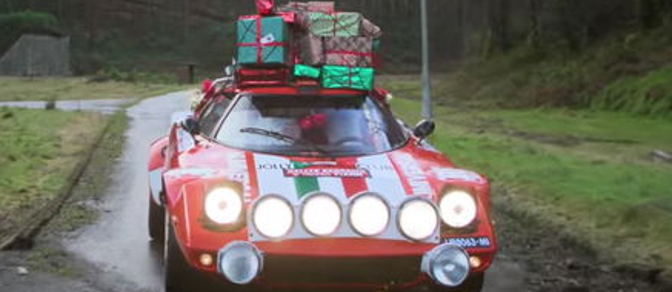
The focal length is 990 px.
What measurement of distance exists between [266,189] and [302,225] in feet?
1.21

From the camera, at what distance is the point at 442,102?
32938 millimetres

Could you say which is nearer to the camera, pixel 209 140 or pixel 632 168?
pixel 209 140

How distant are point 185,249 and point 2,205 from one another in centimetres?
499

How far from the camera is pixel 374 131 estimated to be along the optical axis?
736 centimetres

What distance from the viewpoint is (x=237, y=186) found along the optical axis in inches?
236

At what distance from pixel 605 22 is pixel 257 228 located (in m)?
29.0

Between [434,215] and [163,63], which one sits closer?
[434,215]

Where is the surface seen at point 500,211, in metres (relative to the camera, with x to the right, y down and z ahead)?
(1.75, 0.70, 10.68)

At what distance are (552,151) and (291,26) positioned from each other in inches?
335

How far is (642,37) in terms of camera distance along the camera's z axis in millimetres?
28065

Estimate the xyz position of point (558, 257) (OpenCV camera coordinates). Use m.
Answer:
(1.85, 0.93, 8.35)

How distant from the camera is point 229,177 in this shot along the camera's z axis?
6.10 meters

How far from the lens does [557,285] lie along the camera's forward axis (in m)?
7.29

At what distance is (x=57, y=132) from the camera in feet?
59.5

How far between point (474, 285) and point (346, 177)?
3.48ft

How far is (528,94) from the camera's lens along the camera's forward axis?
2927 centimetres

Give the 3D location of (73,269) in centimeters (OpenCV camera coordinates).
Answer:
(-199, 94, 742)

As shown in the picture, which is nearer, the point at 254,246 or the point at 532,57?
the point at 254,246

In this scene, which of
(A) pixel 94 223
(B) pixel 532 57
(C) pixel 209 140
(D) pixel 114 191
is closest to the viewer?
(C) pixel 209 140

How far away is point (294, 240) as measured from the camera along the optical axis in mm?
5731

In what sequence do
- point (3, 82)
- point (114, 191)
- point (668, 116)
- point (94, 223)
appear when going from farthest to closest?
point (3, 82), point (668, 116), point (114, 191), point (94, 223)

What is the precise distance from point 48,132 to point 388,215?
13392 millimetres
